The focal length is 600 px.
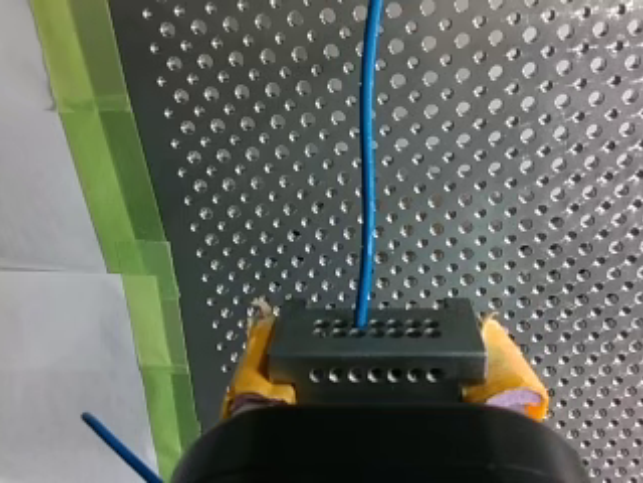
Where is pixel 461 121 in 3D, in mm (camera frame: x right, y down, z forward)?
(89, -76, 381)

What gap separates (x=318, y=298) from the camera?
0.45 meters

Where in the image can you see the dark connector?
(378, 349)

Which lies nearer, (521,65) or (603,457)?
(521,65)

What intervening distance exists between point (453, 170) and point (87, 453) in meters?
0.41

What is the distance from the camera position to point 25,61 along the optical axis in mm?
408

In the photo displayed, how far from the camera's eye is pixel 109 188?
43.6cm

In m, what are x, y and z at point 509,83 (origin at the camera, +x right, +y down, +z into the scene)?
(0.116, -0.097, 0.368)

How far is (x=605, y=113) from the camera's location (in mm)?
368

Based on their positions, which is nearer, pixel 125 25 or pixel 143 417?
pixel 125 25

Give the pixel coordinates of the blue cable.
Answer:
(368, 182)

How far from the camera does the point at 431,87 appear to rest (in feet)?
1.23

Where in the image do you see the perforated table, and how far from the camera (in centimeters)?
[591, 202], 39.0 centimeters

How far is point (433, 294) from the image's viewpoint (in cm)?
43.4

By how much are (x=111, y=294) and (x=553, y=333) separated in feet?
1.09

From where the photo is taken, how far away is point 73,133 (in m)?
0.42

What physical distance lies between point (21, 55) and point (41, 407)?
296mm

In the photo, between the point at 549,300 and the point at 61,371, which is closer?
the point at 549,300

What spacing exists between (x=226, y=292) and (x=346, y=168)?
0.442ft

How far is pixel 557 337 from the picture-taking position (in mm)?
433
